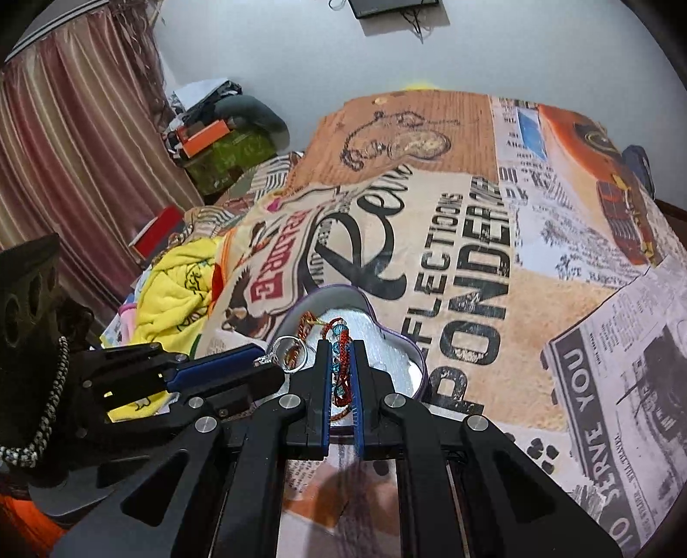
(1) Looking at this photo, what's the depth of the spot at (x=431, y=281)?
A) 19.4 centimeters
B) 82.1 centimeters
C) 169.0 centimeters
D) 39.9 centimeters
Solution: A
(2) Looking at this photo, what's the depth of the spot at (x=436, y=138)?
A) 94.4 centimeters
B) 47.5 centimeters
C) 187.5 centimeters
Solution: B
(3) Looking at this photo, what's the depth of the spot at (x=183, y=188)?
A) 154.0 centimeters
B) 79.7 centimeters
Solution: A
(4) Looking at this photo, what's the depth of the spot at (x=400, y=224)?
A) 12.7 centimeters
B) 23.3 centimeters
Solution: B
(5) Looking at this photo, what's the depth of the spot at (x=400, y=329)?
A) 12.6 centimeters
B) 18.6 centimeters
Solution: B
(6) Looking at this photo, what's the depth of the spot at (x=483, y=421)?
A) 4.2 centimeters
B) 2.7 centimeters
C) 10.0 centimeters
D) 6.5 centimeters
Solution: D
